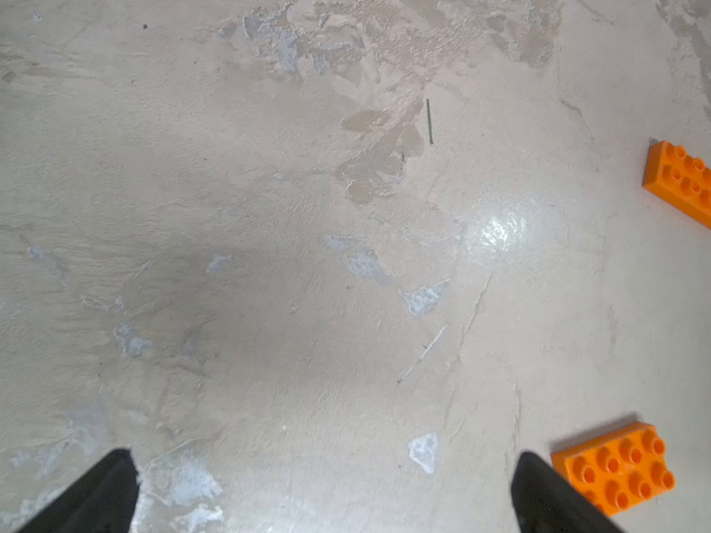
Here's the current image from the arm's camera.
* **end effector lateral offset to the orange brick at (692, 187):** Right 9 inches.
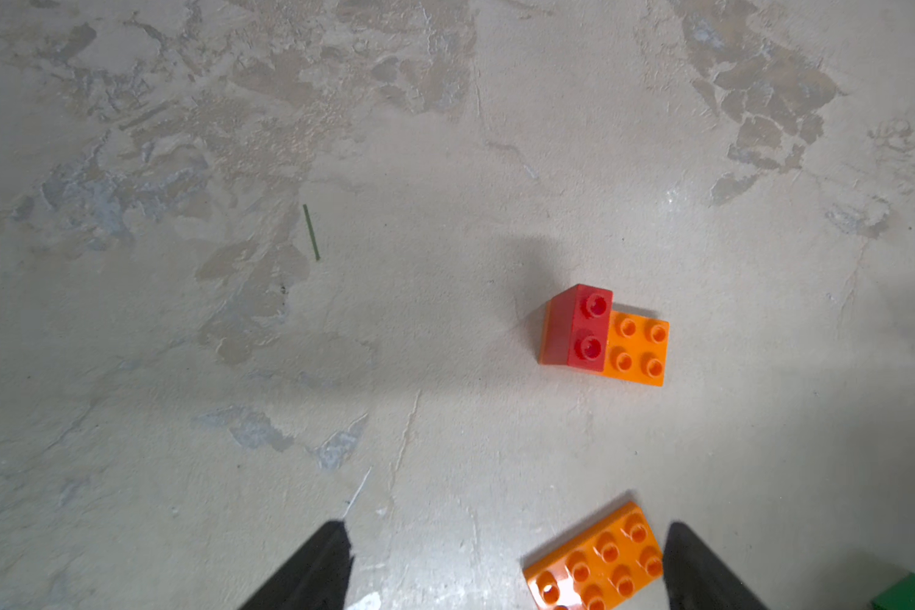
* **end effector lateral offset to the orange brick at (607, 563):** Right 2 inches.
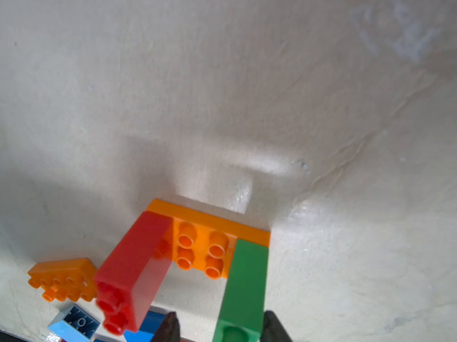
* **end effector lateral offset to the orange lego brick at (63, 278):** Left 5 inches.
